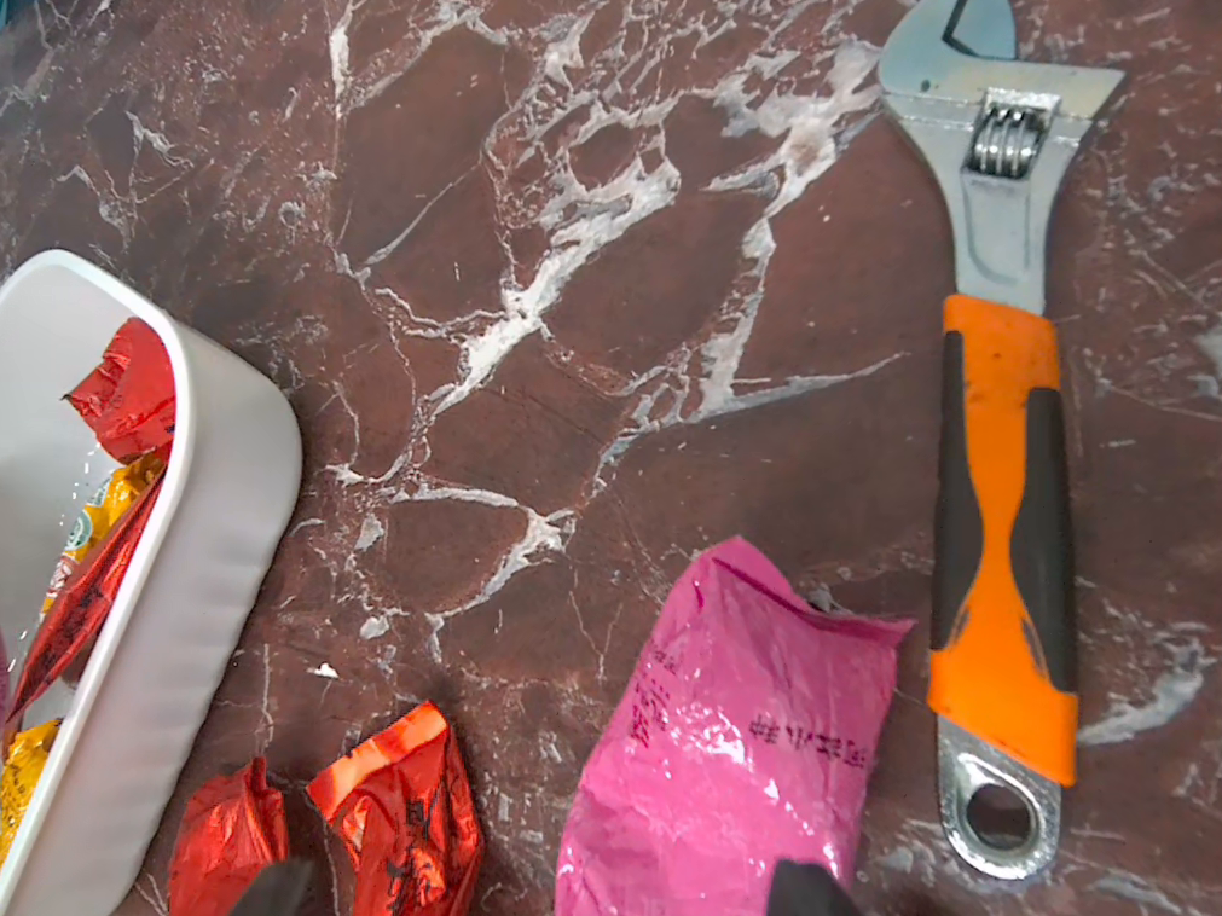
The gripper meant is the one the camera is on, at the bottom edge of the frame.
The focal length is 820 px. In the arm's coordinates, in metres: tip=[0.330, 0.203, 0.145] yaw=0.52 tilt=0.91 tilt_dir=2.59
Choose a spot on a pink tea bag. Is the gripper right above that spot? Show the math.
Pink tea bag: pixel (729, 764)
Going straight down, the gripper lands at: (770, 819)
Error right in the image ≈ -0.007 m
Error up in the image ≈ 0.011 m
Image right, in the arm's axes = (cos(yaw), sin(yaw)) = (cos(0.52), sin(0.52)) = (0.868, 0.497)
Image up, in the arm's axes = (-sin(yaw), cos(yaw)) = (-0.497, 0.868)
Move = error right × image right + error up × image up = -0.007 × (0.868, 0.497) + 0.011 × (-0.497, 0.868) = (-0.012, 0.006) m
Goal = tip + move = (0.330, 0.203) + (-0.012, 0.006) = (0.318, 0.209) m
Length of the move = √((-0.012)² + 0.006²) = 0.013 m
Lined up (within 0.02 m)? 0.013 < 0.02, so yes
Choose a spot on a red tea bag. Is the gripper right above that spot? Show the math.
Red tea bag: pixel (391, 794)
Going straight down, the gripper lands at: (770, 819)
Error right in the image ≈ -0.123 m
Error up in the image ≈ -0.003 m
Image right, in the arm's axes = (cos(yaw), sin(yaw)) = (cos(0.52), sin(0.52)) = (0.868, 0.497)
Image up, in the arm's axes = (-sin(yaw), cos(yaw)) = (-0.497, 0.868)
Move = error right × image right + error up × image up = -0.123 × (0.868, 0.497) + (-0.003) × (-0.497, 0.868) = (-0.105, -0.064) m
Goal = tip + move = (0.330, 0.203) + (-0.105, -0.064) = (0.225, 0.139) m
Length of the move = √((-0.105)² + (-0.064)²) = 0.123 m
Lined up (within 0.02 m)? 0.123 ≥ 0.02, so no
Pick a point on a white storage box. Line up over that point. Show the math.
White storage box: pixel (12, 467)
Going straight down, the gripper lands at: (770, 819)
Error right in the image ≈ -0.337 m
Error up in the image ≈ 0.117 m
Image right, in the arm's axes = (cos(yaw), sin(yaw)) = (cos(0.52), sin(0.52)) = (0.868, 0.497)
Image up, in the arm's axes = (-sin(yaw), cos(yaw)) = (-0.497, 0.868)
Move = error right × image right + error up × image up = -0.337 × (0.868, 0.497) + 0.117 × (-0.497, 0.868) = (-0.351, -0.066) m
Goal = tip + move = (0.330, 0.203) + (-0.351, -0.066) = (-0.021, 0.137) m
Length of the move = √((-0.351)² + (-0.066)²) = 0.357 m
Lined up to begin with (within 0.02 m)? 0.357 ≥ 0.02, so no
